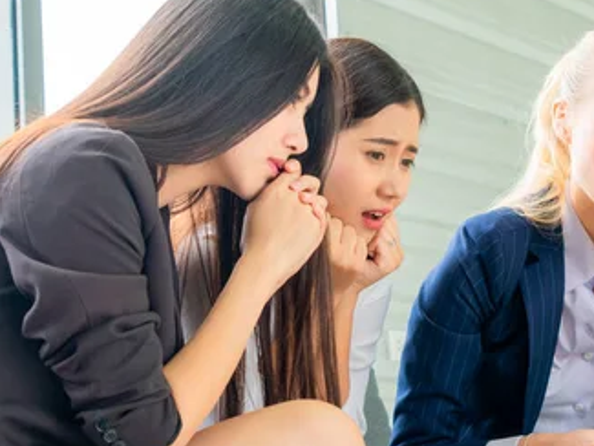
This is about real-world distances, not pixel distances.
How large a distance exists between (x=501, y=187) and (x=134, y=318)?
224 cm

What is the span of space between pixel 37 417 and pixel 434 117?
2.10m

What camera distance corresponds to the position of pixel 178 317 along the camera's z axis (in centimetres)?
123

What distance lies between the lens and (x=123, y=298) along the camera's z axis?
107 centimetres

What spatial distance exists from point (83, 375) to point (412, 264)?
78.2 inches

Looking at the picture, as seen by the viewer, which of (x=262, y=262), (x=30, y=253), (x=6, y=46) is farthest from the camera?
(x=6, y=46)

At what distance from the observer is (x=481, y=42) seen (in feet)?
10.5

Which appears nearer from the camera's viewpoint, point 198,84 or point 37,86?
point 198,84

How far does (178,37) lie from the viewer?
4.20ft

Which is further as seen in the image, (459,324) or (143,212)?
(459,324)

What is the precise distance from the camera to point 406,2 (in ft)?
9.94

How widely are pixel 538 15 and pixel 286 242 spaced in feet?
7.52

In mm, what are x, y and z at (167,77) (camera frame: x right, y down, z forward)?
(-126, -141, 1253)

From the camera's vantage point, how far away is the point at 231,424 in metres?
1.20

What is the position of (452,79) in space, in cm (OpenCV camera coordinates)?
(38, -35, 310)

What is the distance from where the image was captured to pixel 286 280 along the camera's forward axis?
139 centimetres

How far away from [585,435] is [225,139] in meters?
0.51

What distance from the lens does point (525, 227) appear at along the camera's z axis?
1.76 m

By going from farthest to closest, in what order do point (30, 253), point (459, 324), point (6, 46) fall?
point (6, 46)
point (459, 324)
point (30, 253)

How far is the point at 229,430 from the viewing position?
1188mm

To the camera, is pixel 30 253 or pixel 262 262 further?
pixel 262 262

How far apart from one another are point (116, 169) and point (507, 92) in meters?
2.27

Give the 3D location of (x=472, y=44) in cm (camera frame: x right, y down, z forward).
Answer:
(44, -45, 318)
